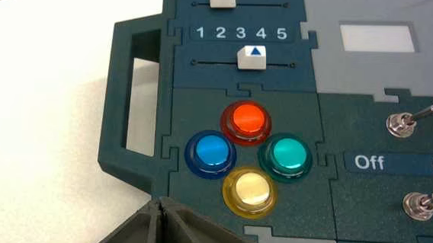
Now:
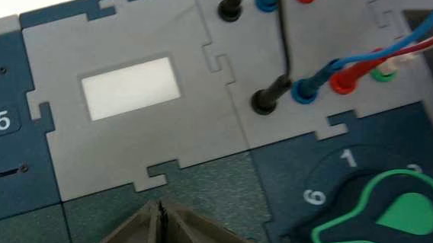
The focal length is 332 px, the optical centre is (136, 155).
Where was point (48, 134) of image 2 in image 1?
[312, 50]
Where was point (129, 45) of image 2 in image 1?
[379, 12]
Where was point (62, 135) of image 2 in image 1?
[322, 53]
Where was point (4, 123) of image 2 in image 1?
[282, 35]
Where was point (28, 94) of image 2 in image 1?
[301, 23]
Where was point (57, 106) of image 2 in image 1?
[321, 35]
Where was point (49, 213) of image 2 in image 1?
[307, 97]
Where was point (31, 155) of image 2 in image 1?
[299, 59]
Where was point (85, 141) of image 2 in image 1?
[339, 61]
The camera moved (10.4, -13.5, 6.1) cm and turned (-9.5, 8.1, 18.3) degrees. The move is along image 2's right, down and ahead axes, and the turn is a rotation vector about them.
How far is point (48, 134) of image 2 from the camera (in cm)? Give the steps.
In image 1: (312, 50)
Lens distortion: small
Without the rotation = (312, 50) rotated by (9.5, -8.1, -18.3) degrees = (217, -51)
Parallax in y = -51 - 134 = -185 px
Pixels from centre = -51 - 155 = -206 px
Depth = (focal length · move down - pixels from centre · move ahead) / parallax = (332 · (-13.5) - (-206) · 6.1) / (-185) = (-4482 - (-1256.6)) / (-185) = -3225.4 / (-185) = 17.4 cm
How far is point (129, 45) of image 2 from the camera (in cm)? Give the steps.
In image 1: (379, 12)
Lens distortion: small
Without the rotation = (379, 12) rotated by (9.5, -8.1, -18.3) degrees = (270, -109)
Parallax in y = -109 - 45 = -154 px
Pixels from centre = -109 - 155 = -264 px
Depth = (focal length · move down - pixels from centre · move ahead) / parallax = (332 · (-13.5) - (-264) · 6.1) / (-154) = (-4482 - (-1610.4)) / (-154) = -2871.6 / (-154) = 18.6 cm
